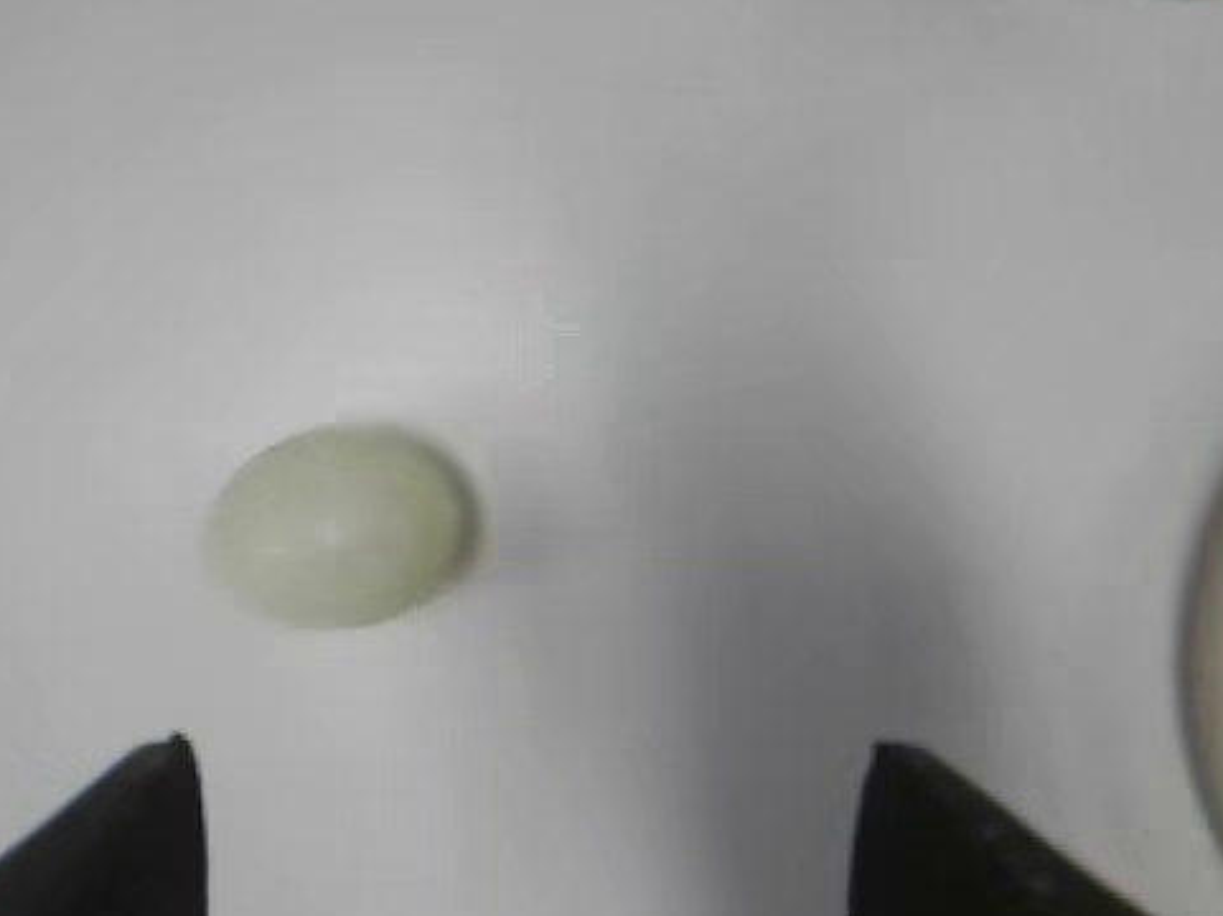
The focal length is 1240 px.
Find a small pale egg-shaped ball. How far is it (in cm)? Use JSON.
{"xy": [339, 527], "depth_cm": 27.2}
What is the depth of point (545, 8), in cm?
30.4
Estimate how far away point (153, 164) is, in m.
0.313
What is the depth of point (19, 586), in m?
0.323
